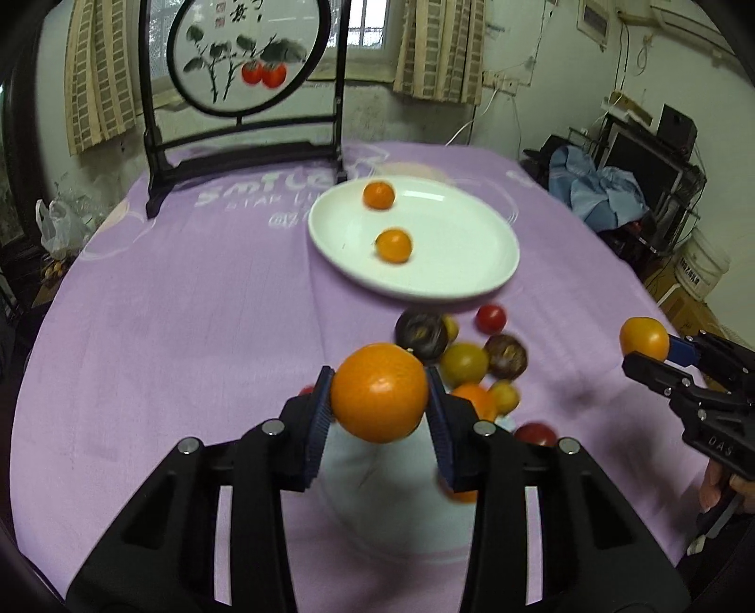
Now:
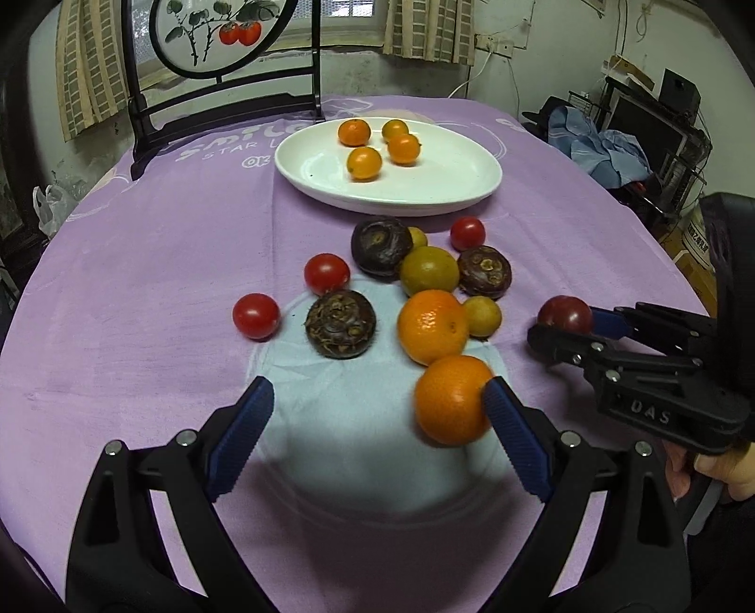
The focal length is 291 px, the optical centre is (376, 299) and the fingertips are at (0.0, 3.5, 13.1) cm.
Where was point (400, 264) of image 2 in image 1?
[441, 357]
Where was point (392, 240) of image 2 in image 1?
[434, 336]
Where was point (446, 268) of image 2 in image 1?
[479, 361]
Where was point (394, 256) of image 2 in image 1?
[435, 349]
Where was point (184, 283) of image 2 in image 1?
[231, 361]
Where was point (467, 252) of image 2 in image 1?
[493, 340]
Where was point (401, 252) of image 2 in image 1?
[441, 346]
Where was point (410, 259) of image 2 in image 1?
[451, 354]
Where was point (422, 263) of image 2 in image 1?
[461, 359]
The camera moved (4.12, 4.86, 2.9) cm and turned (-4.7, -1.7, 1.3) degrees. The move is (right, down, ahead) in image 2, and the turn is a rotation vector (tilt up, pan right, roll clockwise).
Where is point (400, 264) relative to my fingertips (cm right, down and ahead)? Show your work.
Match in image 1: (441, 357)
Lens distortion: small
Corrected for the turn = (441, 357) rotated by (4.7, 1.7, -1.3) degrees = (450, 331)
Parallax in y = 331 - 264 = 67 px
Pixels from centre = 331 - 299 = 32 px
Depth = (focal length × move down - pixels from centre × move ahead) / parallax = (291 × 4.86 - 32 × 2.9) / 67 = (1414.26 - 92.8) / 67 = 1321.46 / 67 = 19.7 cm
Right of the camera = (x - centre x) × depth / focal length = (400 - 376) × 19.7 / 291 = 1.6 cm
Down from the camera = (y - centre y) × depth / focal length = (264 - 299) × 19.7 / 291 = -2.4 cm
From the fingertips = (right, down, depth) - fingertips = (1.6, -2.4, 19.7) - (0.0, 3.5, 13.1) = (1.6, -5.9, 6.6) cm
Would closing now pinch that exact spot? no
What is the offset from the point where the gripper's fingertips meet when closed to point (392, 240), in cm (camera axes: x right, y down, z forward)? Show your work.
Match in image 1: (434, 336)
Lens distortion: small
Corrected for the turn = (434, 336) rotated by (4.7, 1.7, -1.3) degrees = (443, 311)
Parallax in y = 311 - 240 = 71 px
Pixels from centre = 311 - 299 = 12 px
Depth = (focal length × move down - pixels from centre × move ahead) / parallax = (291 × 4.86 - 12 × 2.9) / 71 = (1414.26 - 34.8) / 71 = 1379.46 / 71 = 19.4 cm
Right of the camera = (x - centre x) × depth / focal length = (392 - 376) × 19.4 / 291 = 1.1 cm
Down from the camera = (y - centre y) × depth / focal length = (240 - 299) × 19.4 / 291 = -3.9 cm
From the fingertips = (right, down, depth) - fingertips = (1.1, -3.9, 19.4) - (0.0, 3.5, 13.1) = (1.1, -7.4, 6.3) cm
Would closing now pinch that exact spot? no
